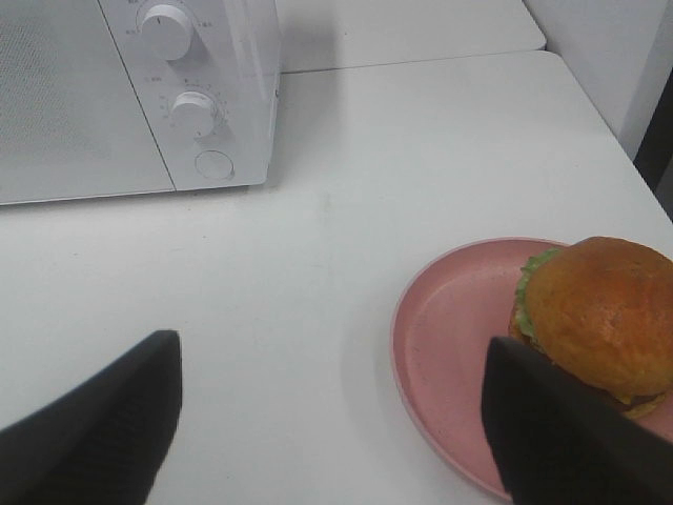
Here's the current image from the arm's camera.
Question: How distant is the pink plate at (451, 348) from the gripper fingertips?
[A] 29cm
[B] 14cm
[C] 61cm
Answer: [A]

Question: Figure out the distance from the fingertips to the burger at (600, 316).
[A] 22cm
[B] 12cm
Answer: [A]

